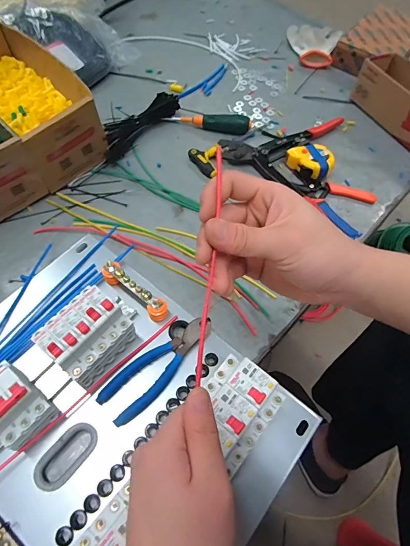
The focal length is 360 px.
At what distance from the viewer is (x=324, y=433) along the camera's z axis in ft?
2.35

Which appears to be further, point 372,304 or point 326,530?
point 326,530

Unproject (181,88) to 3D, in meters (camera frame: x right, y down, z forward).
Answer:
(-0.049, -0.394, 0.773)

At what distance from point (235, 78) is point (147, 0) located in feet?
1.35

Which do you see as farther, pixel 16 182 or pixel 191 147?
pixel 191 147

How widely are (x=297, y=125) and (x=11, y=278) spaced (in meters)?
0.60

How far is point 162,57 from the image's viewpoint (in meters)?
0.84

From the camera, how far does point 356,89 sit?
76.2 centimetres

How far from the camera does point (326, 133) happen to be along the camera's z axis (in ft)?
2.37

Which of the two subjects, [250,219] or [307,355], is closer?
[250,219]

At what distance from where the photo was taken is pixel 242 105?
757 mm

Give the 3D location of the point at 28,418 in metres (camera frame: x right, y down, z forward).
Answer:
(-0.179, 0.148, 0.369)

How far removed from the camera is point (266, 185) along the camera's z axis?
0.29 meters

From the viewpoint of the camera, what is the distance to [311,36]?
871 millimetres

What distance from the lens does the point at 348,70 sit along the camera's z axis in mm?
834

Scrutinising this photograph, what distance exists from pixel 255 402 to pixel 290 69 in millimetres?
771

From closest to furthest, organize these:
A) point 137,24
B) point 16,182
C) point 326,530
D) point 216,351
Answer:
point 216,351 < point 16,182 < point 326,530 < point 137,24

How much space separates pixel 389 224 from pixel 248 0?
795 millimetres

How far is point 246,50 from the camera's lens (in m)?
0.86

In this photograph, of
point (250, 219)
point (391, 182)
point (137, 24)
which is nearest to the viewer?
point (250, 219)

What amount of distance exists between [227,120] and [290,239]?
0.51 metres

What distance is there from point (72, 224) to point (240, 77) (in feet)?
1.70

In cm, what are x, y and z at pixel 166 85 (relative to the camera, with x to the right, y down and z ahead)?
(-8.4, -40.7, 78.5)
